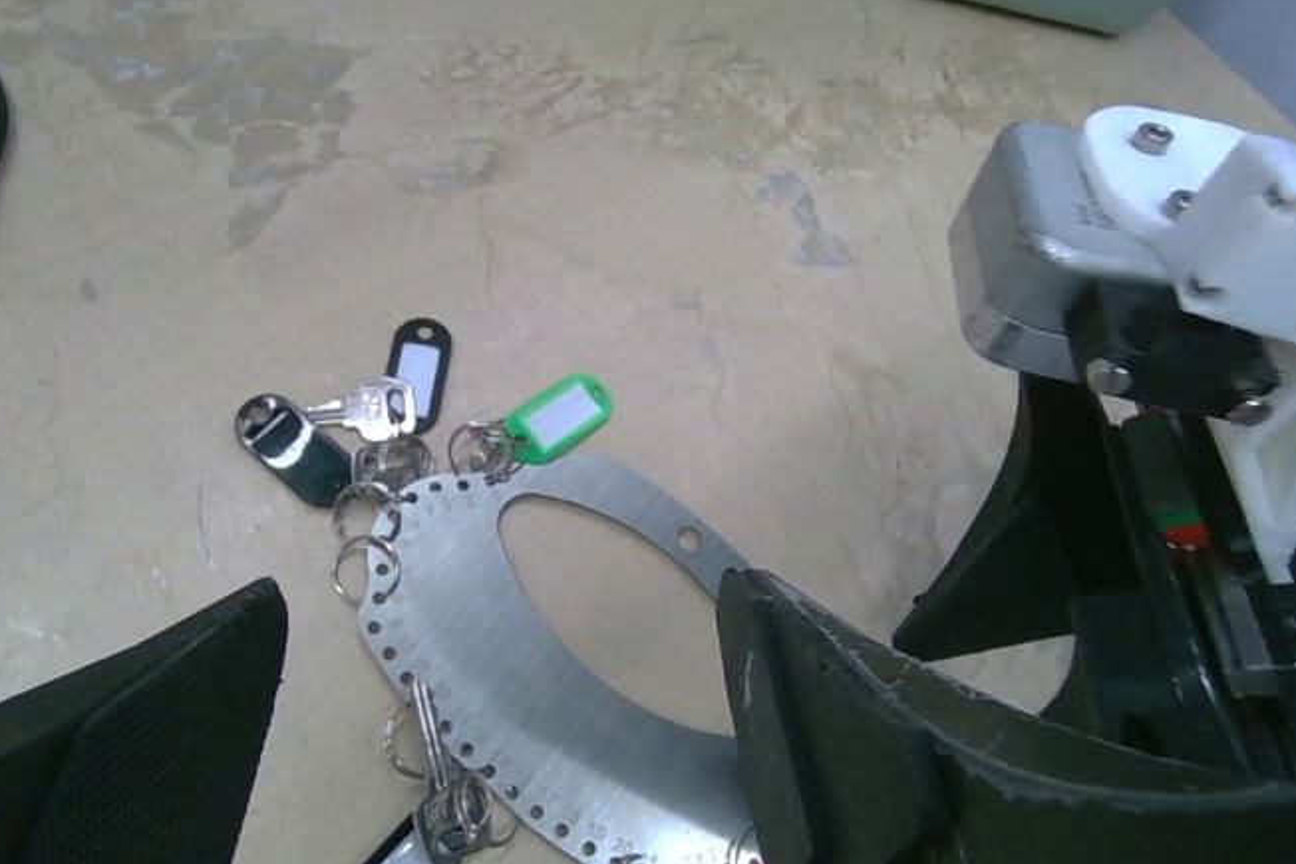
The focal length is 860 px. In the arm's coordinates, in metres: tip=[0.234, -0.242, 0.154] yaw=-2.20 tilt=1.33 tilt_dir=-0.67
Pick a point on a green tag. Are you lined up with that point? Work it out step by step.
Green tag: pixel (549, 426)
Spot straight below the gripper: (450, 721)
Offset right in the image ~ 0.029 m
Offset up in the image ~ 0.106 m
Image right, in the arm's axes = (cos(yaw), sin(yaw)) = (cos(-2.20), sin(-2.20)) = (-0.589, -0.808)
Image up, in the arm's axes = (-sin(yaw), cos(yaw)) = (0.808, -0.589)
Move = offset right * image right + offset up * image up = 0.029 * (-0.589, -0.808) + 0.106 * (0.808, -0.589) = (0.069, -0.086) m
New position = tip + move = (0.234, -0.242) + (0.069, -0.086) = (0.303, -0.328) m
Length of the move = sqrt(0.069**2 + (-0.086)**2) = 0.110 m
Lined up (within 0.02 m)? 0.110 >= 0.02, so no
